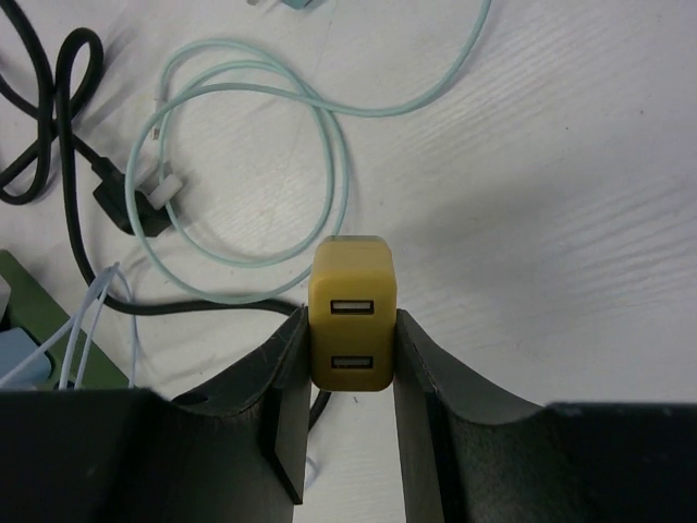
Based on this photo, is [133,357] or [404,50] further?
[133,357]

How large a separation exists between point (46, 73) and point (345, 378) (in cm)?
21.2

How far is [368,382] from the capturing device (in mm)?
130

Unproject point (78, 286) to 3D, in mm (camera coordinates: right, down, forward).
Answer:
(-206, 13, 313)

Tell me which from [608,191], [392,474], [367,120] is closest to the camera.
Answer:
[392,474]

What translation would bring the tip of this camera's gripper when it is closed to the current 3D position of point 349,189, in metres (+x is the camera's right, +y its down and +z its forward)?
(-0.003, -0.057, 0.065)

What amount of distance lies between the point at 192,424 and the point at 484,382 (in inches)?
2.43

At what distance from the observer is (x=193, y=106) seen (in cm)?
23.5

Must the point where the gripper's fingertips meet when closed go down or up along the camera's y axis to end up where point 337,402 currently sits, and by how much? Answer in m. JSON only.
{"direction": "down", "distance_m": 0.061}

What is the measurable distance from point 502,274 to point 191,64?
0.195 m

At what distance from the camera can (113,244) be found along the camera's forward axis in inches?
11.35

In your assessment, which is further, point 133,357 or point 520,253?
point 133,357

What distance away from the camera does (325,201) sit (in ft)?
0.717

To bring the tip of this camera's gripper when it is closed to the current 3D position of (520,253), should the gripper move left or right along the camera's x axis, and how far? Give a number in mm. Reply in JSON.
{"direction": "right", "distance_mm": 74}

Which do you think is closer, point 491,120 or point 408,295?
point 491,120

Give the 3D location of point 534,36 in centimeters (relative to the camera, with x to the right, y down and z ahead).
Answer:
(7.0, -9.2, 16.7)

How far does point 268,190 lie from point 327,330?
5.05 inches

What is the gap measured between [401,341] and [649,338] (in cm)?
13.2

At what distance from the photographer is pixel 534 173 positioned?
181 millimetres

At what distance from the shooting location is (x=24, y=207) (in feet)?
1.030

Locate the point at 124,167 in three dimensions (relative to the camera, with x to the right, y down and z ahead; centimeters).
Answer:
(-14.5, -6.3, 26.6)

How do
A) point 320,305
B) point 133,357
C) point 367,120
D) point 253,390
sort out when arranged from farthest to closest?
point 133,357, point 367,120, point 320,305, point 253,390

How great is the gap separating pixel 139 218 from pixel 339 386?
6.57 inches

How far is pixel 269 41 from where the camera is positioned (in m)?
0.209

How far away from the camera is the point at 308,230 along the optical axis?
0.751 ft

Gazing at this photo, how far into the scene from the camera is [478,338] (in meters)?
0.209

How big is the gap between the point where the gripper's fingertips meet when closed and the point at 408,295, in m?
0.073
